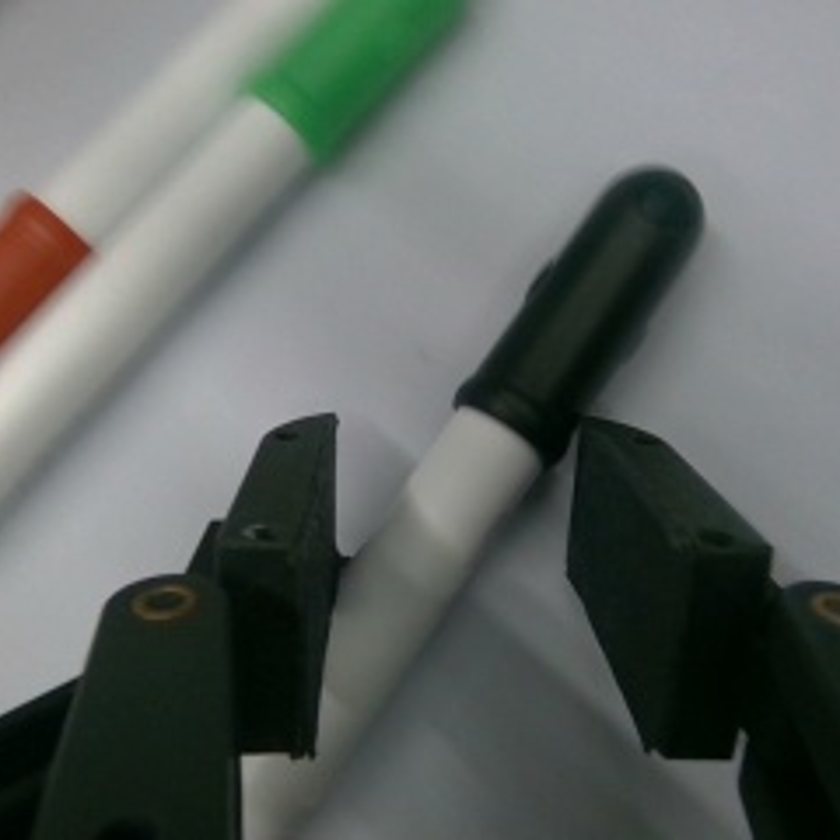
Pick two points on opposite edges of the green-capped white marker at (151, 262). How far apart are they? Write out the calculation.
Physical size ≈ 1.4 cm
Edges: (119, 232), (188, 297)
Size in the image = √((188 - 119)² + (297 - 232)²) = 95 px
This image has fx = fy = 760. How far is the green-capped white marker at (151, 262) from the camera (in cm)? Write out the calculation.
Depth = focal length × physical size / size in the image = 760 × 1.4 / 95 = 11.2 cm
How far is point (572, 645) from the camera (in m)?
0.106
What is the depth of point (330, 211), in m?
0.126
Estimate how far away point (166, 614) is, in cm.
6.5
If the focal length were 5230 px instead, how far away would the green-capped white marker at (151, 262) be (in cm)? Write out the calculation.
Depth = focal length × physical size / size in the image = 5230 × 1.4 / 95 = 77.1 cm
